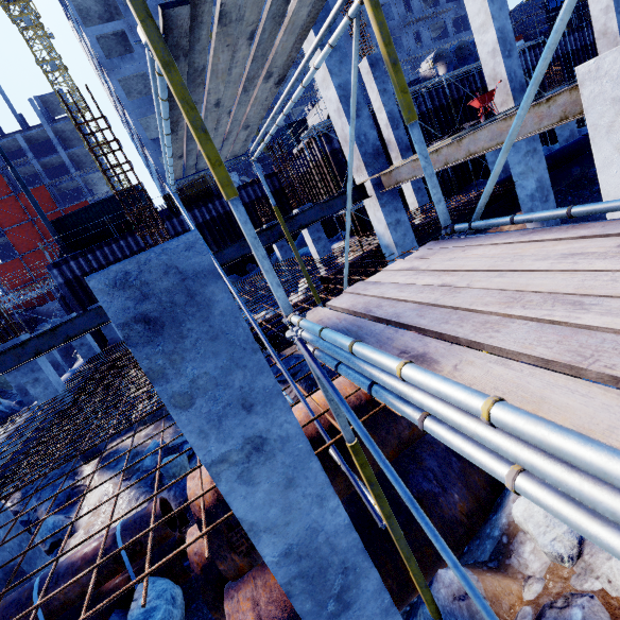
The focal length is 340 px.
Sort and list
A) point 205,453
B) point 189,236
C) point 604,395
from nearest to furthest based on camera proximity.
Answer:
point 604,395, point 189,236, point 205,453

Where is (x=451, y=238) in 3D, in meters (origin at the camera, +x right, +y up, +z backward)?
(1.15, 0.58, -2.73)

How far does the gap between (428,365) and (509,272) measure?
2.47 ft

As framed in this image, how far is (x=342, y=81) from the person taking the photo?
719 cm

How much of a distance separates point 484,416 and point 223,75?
3.32 metres

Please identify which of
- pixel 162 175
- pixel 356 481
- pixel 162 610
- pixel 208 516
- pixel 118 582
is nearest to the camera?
pixel 356 481

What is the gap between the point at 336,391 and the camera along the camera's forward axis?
205 cm

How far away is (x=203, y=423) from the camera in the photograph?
6.60ft

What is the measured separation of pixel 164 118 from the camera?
2759mm

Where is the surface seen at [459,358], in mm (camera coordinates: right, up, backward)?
(517, -166, -1178)

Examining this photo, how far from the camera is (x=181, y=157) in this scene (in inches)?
178

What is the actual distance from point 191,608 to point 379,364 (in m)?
6.24

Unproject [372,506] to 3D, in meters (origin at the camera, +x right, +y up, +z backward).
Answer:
(0.55, -1.75, -3.08)

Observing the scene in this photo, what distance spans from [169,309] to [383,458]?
1419 mm

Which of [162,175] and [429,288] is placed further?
[162,175]

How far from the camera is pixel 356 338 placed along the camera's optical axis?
1.70 metres

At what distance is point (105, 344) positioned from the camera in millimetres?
21714

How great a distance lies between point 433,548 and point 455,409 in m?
3.80

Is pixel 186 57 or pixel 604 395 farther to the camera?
pixel 186 57

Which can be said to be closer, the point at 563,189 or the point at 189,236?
the point at 189,236

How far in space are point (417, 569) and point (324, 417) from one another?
67.4 inches

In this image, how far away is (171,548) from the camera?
577cm

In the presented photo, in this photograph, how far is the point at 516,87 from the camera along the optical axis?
889 centimetres
